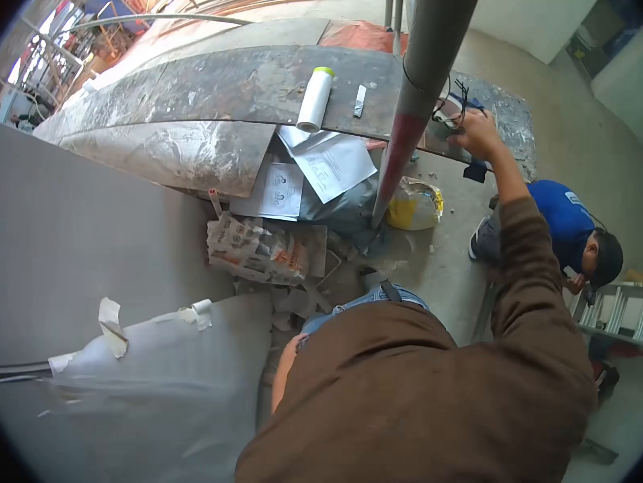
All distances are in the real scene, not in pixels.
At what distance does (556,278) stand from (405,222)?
957mm

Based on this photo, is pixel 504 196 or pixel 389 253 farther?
pixel 389 253

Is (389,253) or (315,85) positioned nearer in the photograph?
(315,85)

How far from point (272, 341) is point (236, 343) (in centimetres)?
34.5

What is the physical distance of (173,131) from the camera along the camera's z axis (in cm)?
92.4

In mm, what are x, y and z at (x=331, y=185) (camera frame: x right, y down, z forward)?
(38, -208, 912)

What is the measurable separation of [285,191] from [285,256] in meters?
0.265

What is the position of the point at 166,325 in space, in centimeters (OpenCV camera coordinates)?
(-53.1, 28.7, 69.1)

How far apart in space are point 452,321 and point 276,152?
1.290 m

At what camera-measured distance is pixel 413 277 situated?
1.314 metres

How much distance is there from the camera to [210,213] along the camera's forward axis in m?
1.095

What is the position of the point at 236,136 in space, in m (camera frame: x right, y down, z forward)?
(-0.336, -0.408, 0.867)

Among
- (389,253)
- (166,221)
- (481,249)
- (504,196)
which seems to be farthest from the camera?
(389,253)

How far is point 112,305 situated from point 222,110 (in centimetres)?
64.9

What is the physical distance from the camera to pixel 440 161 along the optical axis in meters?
1.252

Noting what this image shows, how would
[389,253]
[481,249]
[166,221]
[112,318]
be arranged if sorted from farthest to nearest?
[389,253]
[481,249]
[166,221]
[112,318]

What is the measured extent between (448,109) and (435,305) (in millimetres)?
1119

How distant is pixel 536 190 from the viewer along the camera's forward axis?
0.659m

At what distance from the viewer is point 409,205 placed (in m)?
1.081

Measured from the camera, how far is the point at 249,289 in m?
1.525

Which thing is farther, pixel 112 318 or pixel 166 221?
pixel 166 221

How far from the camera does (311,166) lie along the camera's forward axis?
0.907 metres

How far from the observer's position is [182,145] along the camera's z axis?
2.948 feet
